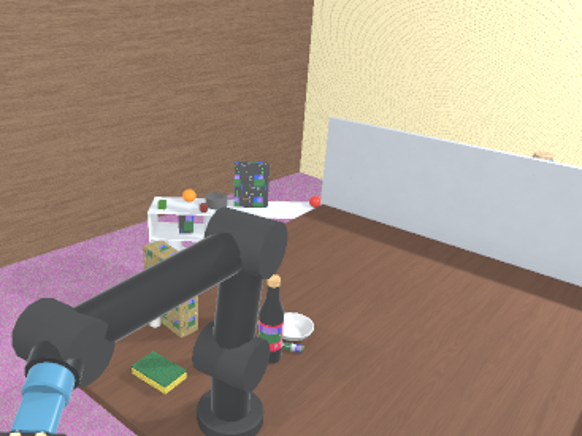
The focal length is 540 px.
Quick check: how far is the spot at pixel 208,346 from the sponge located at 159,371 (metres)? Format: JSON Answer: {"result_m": 0.3}
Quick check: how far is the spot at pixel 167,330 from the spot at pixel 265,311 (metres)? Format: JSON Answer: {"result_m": 0.3}
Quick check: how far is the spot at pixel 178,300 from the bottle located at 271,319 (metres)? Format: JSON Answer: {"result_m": 0.4}
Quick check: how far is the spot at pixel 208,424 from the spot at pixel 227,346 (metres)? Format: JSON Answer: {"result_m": 0.2}
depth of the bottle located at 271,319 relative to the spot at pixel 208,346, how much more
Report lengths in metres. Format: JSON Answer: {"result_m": 0.2}
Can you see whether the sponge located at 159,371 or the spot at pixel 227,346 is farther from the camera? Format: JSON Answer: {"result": "sponge located at 159,371"}
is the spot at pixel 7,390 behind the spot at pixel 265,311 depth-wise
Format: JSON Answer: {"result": true}
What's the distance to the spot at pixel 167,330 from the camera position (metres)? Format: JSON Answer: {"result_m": 1.4}
